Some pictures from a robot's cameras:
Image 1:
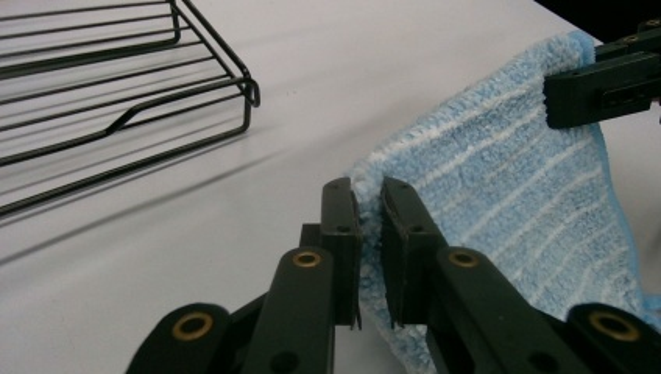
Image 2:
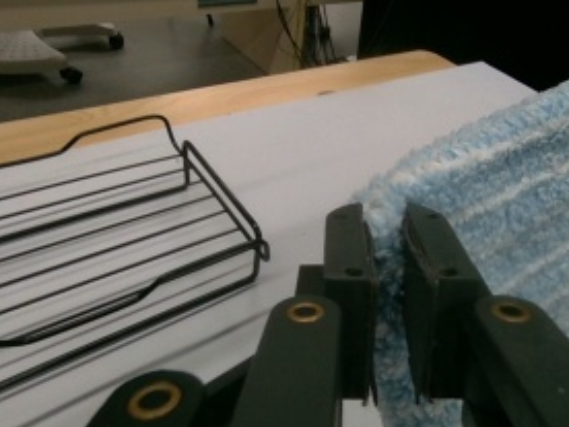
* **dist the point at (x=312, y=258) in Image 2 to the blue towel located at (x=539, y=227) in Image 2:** 0.19 meters
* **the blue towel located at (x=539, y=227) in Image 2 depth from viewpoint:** 0.13 meters
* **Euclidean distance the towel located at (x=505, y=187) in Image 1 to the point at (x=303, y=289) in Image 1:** 0.11 meters
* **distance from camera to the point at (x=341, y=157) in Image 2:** 0.41 meters
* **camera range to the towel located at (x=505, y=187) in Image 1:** 0.14 meters
